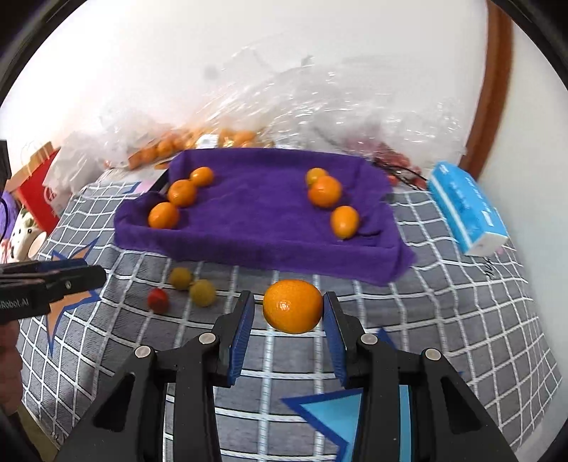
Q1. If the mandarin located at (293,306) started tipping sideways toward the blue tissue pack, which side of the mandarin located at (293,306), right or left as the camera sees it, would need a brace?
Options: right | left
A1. right

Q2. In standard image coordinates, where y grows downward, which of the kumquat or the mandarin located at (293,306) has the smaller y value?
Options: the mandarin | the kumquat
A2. the kumquat

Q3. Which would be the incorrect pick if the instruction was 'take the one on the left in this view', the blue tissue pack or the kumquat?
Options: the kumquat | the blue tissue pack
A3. the blue tissue pack

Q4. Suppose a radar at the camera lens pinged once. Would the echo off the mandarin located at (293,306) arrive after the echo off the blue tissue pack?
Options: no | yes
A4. no

